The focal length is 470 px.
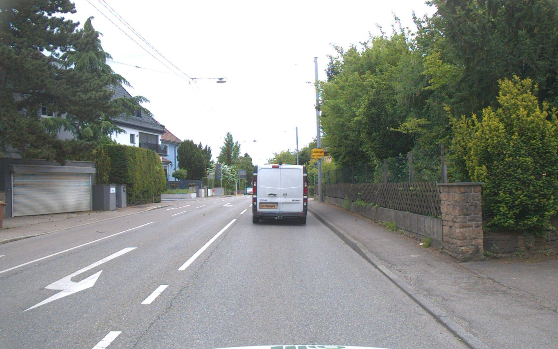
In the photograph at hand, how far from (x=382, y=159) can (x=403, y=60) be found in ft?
10.2

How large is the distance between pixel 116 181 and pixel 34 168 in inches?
277

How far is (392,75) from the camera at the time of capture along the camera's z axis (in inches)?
635

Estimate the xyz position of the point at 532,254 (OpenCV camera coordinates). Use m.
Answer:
(4.42, 1.40, 8.33)

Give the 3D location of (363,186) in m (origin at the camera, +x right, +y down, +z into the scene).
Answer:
(2.85, 0.50, 16.85)

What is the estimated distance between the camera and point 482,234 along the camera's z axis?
317 inches

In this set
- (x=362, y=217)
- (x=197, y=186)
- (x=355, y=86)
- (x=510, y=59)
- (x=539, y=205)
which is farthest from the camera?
(x=197, y=186)

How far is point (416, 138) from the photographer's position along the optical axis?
46.3 ft

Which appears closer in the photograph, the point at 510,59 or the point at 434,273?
the point at 434,273

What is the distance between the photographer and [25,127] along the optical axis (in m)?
19.3

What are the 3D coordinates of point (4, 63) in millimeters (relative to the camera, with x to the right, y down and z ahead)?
(-10736, -3954, 18070)

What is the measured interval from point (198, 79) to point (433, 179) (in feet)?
61.4

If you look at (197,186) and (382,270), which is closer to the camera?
(382,270)

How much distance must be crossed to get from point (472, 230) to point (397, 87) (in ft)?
24.2

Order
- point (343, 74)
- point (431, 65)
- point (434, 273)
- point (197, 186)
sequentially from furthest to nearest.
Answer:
point (197, 186), point (343, 74), point (431, 65), point (434, 273)

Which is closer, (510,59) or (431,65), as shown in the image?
(510,59)

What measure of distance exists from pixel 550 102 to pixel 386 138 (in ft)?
19.4

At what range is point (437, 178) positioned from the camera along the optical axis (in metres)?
10.4

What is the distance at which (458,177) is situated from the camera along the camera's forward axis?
9.64 meters

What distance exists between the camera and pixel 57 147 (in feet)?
73.0

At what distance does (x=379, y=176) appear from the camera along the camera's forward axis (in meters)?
14.5

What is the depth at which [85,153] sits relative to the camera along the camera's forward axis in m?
23.2

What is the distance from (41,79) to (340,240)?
1552 centimetres
